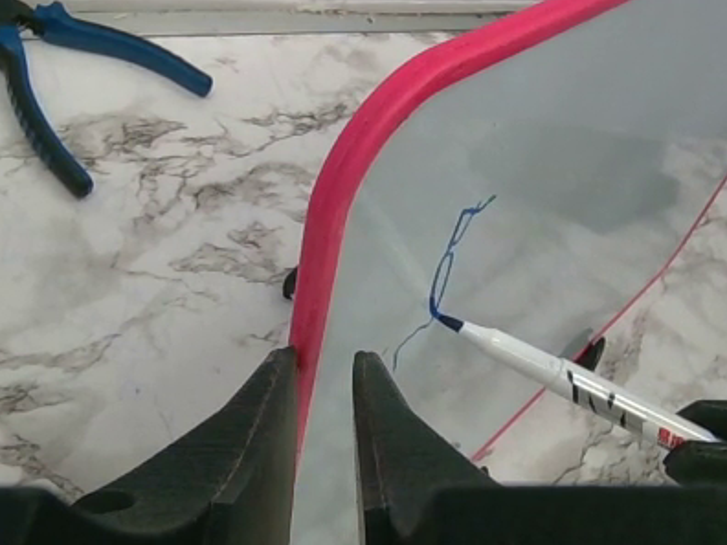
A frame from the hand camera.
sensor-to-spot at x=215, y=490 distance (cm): 7.9
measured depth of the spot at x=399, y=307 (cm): 17.2
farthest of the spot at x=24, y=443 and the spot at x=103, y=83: spot at x=103, y=83
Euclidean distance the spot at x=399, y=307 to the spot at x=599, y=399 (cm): 6.7
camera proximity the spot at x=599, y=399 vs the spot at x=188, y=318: spot at x=599, y=399
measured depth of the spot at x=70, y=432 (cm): 34.6
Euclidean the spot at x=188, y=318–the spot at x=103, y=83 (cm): 16.3
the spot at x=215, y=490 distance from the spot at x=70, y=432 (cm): 30.0
